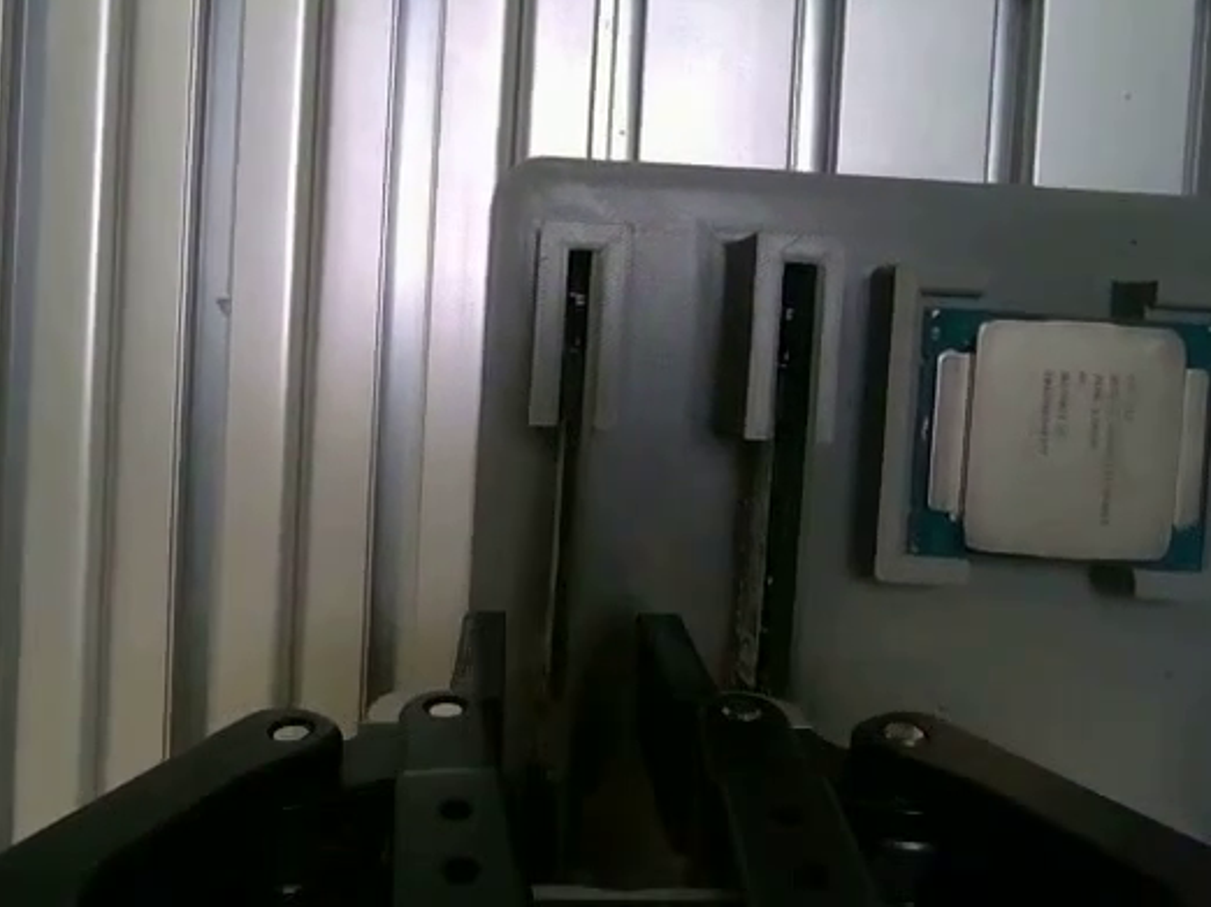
Is the processor chip at x=1075, y=402's width under 7 cm? (yes/no)
Answer:
Yes.
Work out how far the processor chip at x=1075, y=402 is from the camera's viewpoint.
Answer:
Approximately 16.0 cm.
